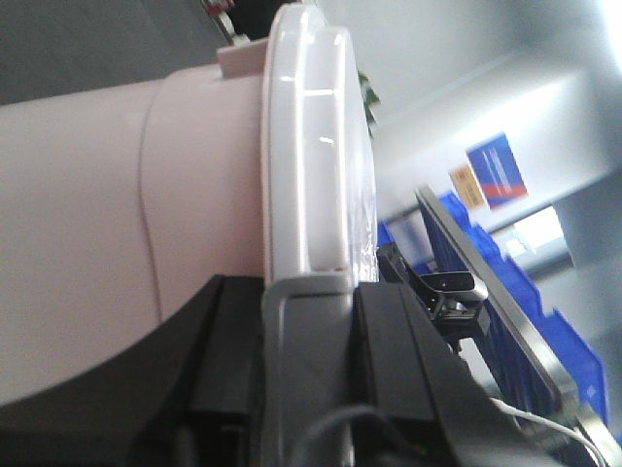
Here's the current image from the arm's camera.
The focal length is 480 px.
> How far from the camera would you say the grey latch @ (306, 380) is?
approx. 8.8 centimetres
> Distance of the white lid @ (311, 146) relative to the white bin @ (88, 224)?
approx. 6.6 centimetres
> Farther one, the point at (212, 425) or the point at (44, 151)?
the point at (44, 151)
> At what distance from the camera does the point at (127, 191) appear?
approx. 12.6 centimetres
